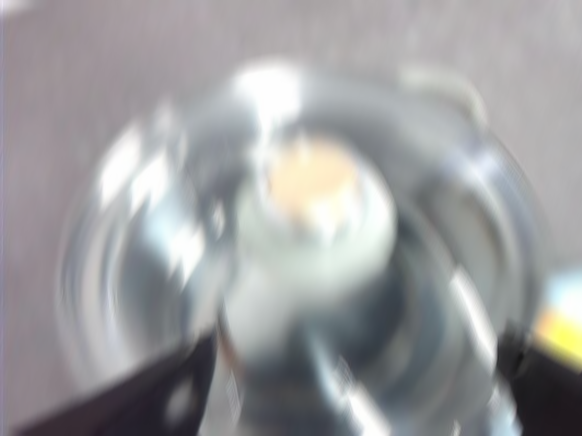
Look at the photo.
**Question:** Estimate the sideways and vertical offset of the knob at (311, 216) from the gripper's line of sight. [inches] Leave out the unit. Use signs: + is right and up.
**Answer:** -0.7, +0.6

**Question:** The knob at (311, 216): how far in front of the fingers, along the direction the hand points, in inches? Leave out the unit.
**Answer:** 2.7

